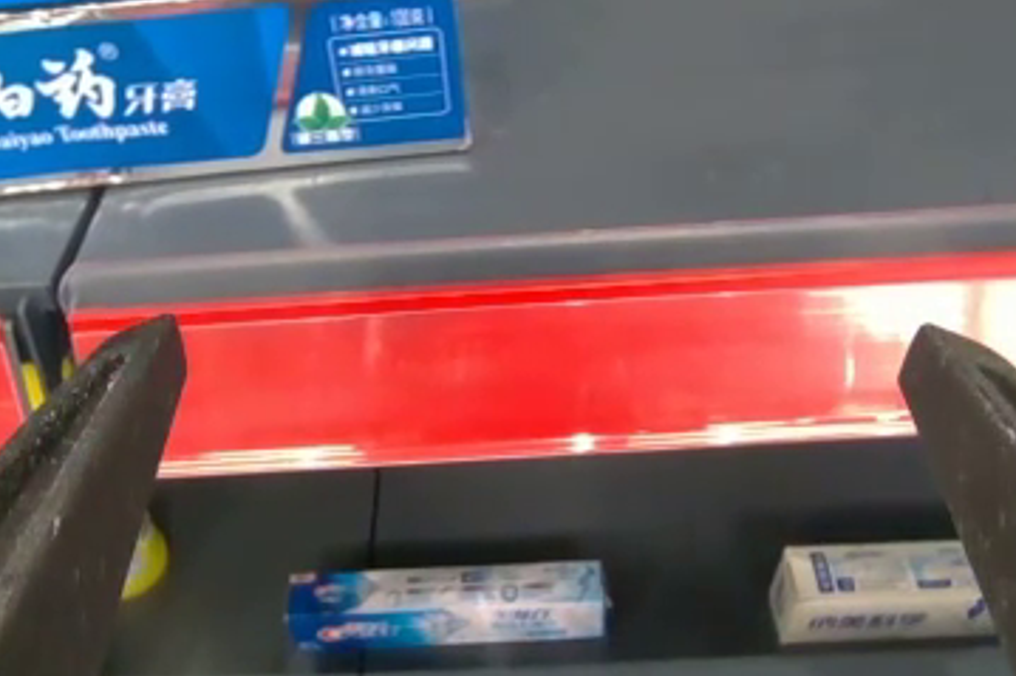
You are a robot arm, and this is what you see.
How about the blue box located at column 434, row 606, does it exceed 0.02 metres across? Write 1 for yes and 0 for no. 1
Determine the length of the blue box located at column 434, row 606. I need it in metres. 0.208 metres.
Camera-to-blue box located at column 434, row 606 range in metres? 0.602 metres.
